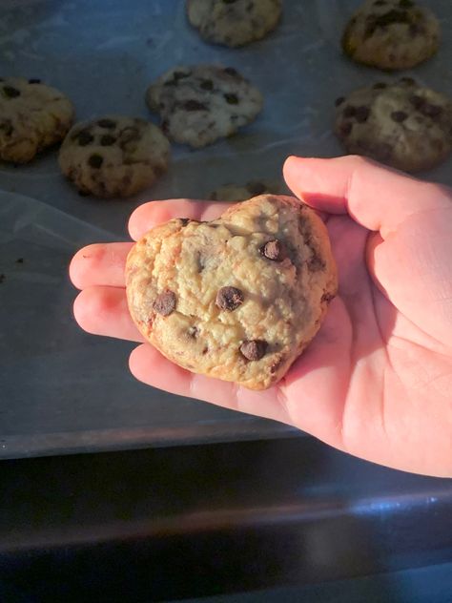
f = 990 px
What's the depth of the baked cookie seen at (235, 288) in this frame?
0.345 m
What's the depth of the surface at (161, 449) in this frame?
0.422 m
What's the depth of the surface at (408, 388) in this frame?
0.369 m
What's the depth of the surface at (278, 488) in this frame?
0.410 m
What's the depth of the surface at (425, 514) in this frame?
0.408 m
